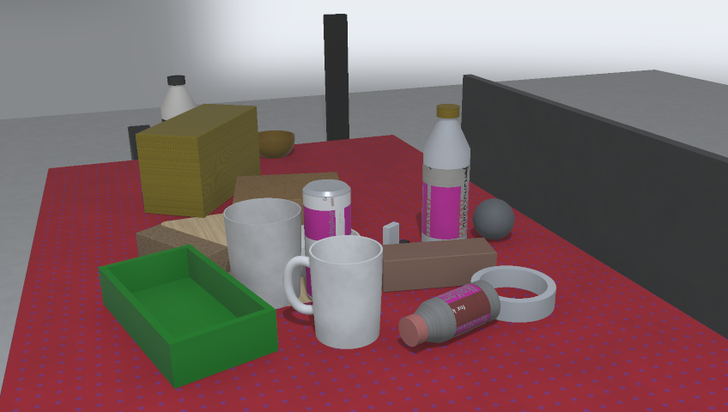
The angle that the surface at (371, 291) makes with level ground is 88 degrees.
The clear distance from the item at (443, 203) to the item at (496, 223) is 9 millimetres.
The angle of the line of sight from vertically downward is 70 degrees.
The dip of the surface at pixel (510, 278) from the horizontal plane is 90 degrees.
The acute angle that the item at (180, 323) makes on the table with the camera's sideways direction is 54 degrees.
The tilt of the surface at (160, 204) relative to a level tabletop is 90 degrees.
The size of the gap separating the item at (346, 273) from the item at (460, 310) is 25 millimetres.
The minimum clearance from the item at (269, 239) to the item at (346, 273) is 35 millimetres.
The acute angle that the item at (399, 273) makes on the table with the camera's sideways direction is 9 degrees.
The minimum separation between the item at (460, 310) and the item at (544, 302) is 6 millimetres.
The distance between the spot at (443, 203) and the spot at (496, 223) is 81 millimetres.
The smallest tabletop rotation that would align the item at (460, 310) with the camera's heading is 52 degrees.
